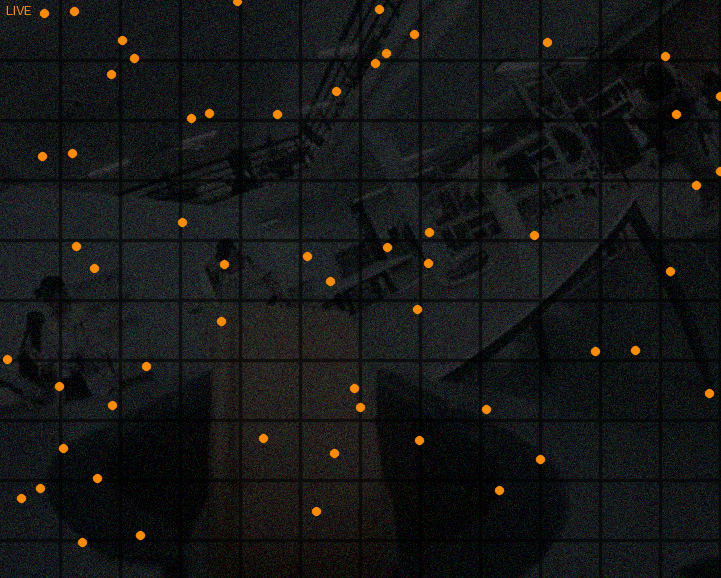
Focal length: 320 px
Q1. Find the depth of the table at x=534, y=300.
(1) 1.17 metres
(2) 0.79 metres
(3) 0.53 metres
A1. (3) 0.53 metres

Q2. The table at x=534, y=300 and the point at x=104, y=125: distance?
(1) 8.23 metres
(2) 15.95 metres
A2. (1) 8.23 metres

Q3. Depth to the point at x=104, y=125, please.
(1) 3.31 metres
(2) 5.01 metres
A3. (2) 5.01 metres

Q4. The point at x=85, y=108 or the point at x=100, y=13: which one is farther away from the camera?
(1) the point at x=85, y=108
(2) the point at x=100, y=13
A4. (1) the point at x=85, y=108

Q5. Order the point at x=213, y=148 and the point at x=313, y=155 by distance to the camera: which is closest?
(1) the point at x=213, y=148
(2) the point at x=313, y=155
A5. (2) the point at x=313, y=155

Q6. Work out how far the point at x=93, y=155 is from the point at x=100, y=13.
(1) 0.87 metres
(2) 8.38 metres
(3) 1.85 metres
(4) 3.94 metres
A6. (4) 3.94 metres

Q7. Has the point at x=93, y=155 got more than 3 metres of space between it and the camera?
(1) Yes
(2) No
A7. (1) Yes

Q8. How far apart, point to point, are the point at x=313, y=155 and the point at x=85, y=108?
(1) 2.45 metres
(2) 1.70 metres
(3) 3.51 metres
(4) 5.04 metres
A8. (4) 5.04 metres

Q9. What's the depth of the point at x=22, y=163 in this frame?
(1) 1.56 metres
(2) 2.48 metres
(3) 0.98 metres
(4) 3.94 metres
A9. (4) 3.94 metres

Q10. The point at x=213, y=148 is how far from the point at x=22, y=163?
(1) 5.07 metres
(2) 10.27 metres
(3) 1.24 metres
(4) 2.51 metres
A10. (1) 5.07 metres

